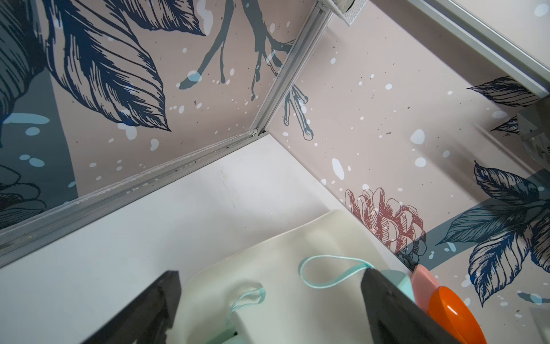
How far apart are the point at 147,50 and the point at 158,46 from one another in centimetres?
1.5

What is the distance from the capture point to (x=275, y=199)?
431 mm

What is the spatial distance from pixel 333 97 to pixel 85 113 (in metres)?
0.506

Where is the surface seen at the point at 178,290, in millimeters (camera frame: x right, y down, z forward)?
(-46, 56, 95)

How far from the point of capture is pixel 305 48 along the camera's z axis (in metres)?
0.488

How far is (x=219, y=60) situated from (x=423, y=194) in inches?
22.46

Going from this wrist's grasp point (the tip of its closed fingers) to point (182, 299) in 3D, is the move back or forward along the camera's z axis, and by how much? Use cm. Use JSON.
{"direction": "forward", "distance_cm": 14.3}

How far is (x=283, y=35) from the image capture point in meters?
0.427

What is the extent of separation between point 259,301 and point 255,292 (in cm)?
1.2

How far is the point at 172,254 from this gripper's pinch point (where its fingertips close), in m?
0.224

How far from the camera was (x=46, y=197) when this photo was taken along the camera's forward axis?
0.826ft

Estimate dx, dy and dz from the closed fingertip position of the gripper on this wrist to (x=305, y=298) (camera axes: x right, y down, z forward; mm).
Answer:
(54, 148, 217)

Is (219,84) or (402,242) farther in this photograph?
(402,242)

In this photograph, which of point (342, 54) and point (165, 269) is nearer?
point (165, 269)

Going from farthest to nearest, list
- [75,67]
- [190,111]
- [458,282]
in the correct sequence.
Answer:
[458,282] → [190,111] → [75,67]

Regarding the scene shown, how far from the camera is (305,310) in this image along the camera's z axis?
0.302m

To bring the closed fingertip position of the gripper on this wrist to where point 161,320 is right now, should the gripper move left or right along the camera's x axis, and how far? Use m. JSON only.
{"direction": "left", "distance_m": 0.047}

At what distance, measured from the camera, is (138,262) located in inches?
9.46

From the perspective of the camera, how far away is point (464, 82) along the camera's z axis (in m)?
0.400

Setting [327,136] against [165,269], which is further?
[327,136]

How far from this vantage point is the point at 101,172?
0.294 m

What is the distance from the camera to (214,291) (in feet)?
0.857

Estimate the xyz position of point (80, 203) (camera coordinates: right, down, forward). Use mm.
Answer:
(-287, 49, 289)

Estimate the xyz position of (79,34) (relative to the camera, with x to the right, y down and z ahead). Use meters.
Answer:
(-0.178, -0.115, 0.178)

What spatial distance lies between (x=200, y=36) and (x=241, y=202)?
0.263 metres

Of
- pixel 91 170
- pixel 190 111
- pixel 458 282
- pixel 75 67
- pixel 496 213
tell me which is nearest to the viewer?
pixel 75 67

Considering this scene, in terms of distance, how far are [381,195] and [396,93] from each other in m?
0.256
